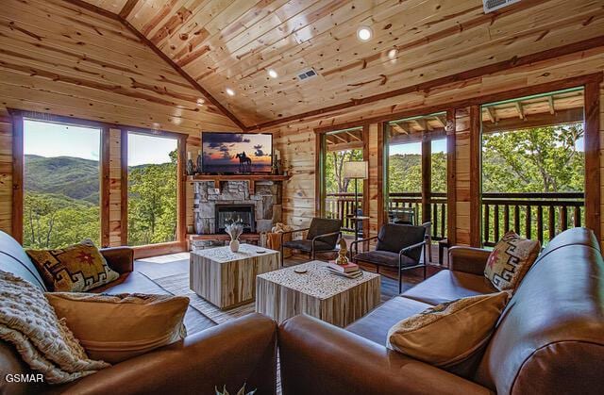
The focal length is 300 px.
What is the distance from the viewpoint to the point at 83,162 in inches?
187

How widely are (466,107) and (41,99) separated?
18.9 feet

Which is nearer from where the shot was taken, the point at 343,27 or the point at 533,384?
the point at 533,384

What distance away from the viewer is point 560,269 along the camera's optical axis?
3.98ft

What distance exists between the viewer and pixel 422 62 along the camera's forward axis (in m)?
3.70

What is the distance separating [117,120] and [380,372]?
216 inches

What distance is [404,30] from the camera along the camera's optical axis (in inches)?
132

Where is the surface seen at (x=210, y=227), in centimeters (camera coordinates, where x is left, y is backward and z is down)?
(174, -579, 58)

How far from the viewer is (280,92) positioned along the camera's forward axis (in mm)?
5168

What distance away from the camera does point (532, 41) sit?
10.1 ft

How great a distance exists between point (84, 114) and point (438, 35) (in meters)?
5.04

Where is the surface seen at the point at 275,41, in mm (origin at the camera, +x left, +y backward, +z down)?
(362, -4082, -2098)

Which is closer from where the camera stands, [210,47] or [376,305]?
[376,305]

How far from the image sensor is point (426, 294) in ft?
7.23

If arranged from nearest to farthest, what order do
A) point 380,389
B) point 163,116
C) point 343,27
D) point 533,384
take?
point 533,384
point 380,389
point 343,27
point 163,116

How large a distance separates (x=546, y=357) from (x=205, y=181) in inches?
222

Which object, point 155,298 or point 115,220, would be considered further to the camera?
point 115,220

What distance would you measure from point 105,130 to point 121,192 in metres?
1.03

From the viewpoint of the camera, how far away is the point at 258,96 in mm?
5453

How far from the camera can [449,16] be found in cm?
306

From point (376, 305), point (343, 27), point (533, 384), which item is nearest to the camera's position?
point (533, 384)

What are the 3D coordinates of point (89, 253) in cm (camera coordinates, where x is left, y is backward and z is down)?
(170, -241, 44)

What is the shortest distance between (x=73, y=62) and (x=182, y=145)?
1968 mm
